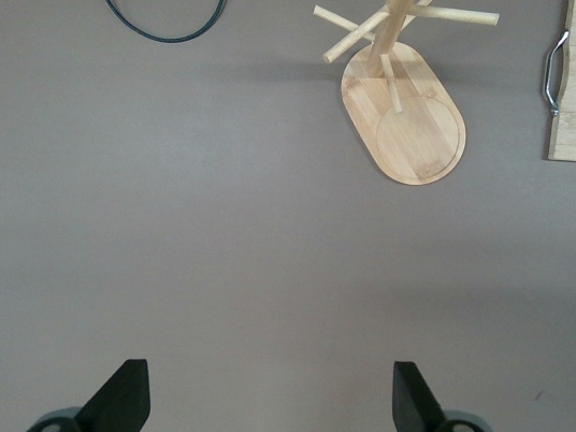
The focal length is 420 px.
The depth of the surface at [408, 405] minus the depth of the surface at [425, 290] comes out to -50.4 centimeters.
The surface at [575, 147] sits 57.6 centimeters from the camera.
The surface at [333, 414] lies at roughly 65.7 centimeters from the camera.
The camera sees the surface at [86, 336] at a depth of 69.4 centimeters.
